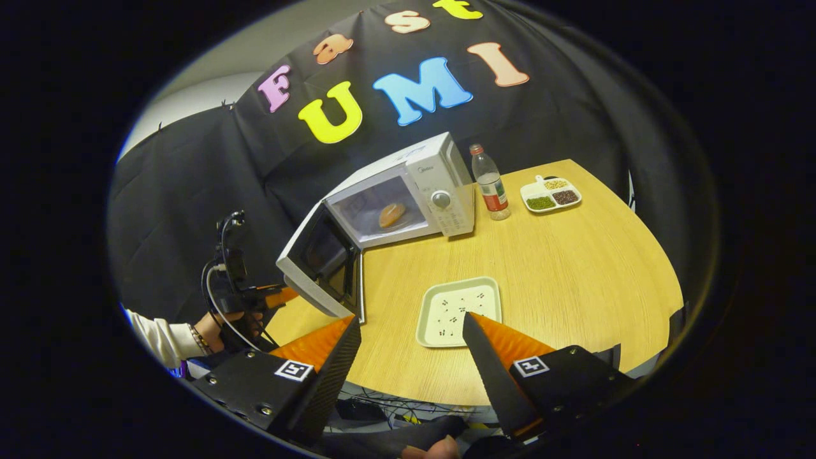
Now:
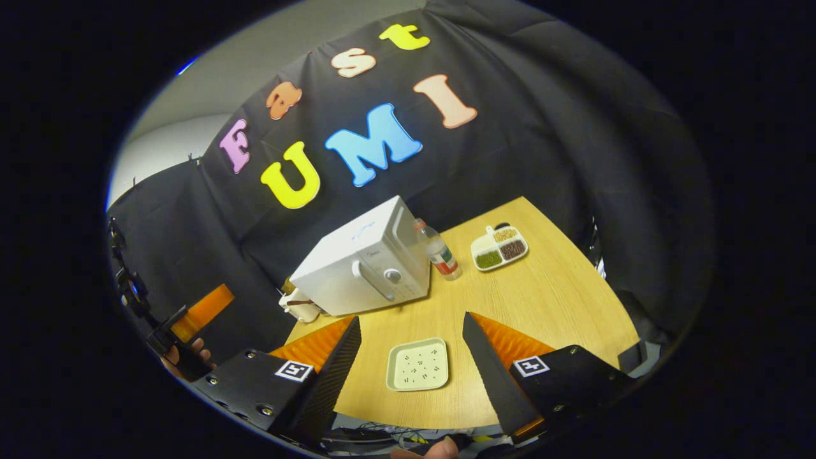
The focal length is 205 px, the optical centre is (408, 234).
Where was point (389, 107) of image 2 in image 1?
[442, 60]
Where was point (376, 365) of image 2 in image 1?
[401, 309]
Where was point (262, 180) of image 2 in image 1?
[300, 116]
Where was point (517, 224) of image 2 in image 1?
[567, 178]
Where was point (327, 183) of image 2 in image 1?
[370, 120]
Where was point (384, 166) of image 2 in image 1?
[431, 109]
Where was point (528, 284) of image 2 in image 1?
[583, 229]
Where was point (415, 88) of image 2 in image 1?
[469, 49]
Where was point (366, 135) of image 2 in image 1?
[416, 80]
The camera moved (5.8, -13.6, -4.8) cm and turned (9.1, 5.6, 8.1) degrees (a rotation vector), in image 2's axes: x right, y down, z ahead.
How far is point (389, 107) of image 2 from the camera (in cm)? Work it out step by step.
In image 1: (442, 60)
Lens distortion: too large to triangulate
Estimated depth ≈ 70.6 cm
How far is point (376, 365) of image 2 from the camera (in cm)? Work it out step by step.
In image 1: (401, 309)
Lens distortion: too large to triangulate
Estimated depth ≈ 41.6 cm
